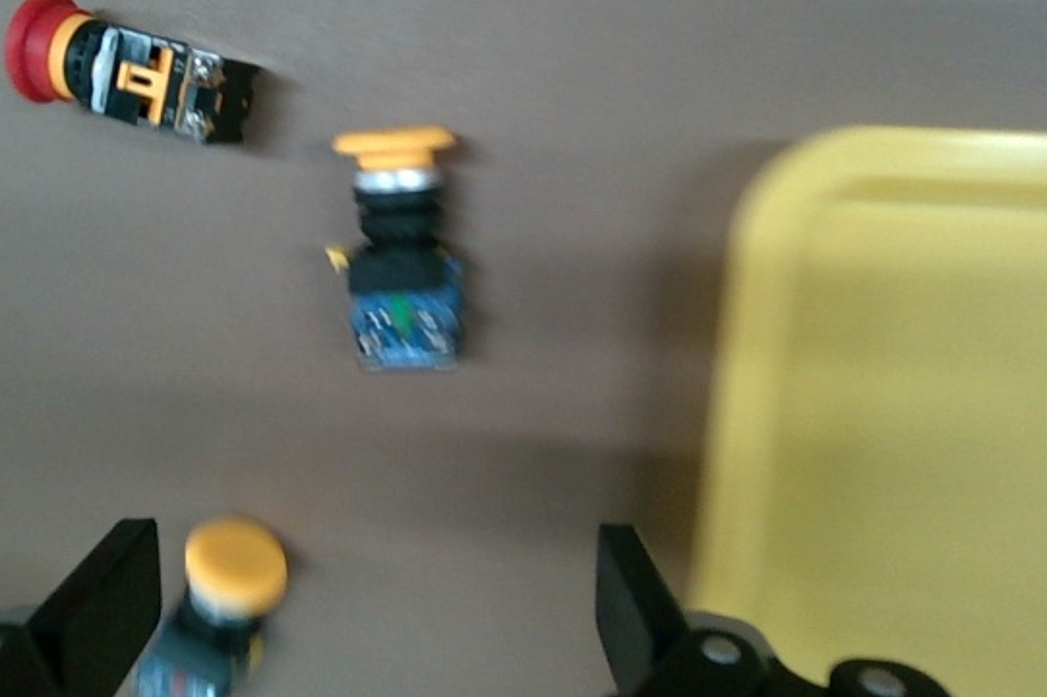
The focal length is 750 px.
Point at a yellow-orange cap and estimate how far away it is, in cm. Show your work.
Location: (235, 558)
Endpoints: (186, 567), (287, 567)
Size in pixels = 287 − 186 = 101 px
True size ≈ 3.8 cm
Distance = focal length × true size / size in pixels = 750 × 3.8 / 101 = 28.2 cm
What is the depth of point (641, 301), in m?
0.262
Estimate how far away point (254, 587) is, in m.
0.280
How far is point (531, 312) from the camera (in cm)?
26.9
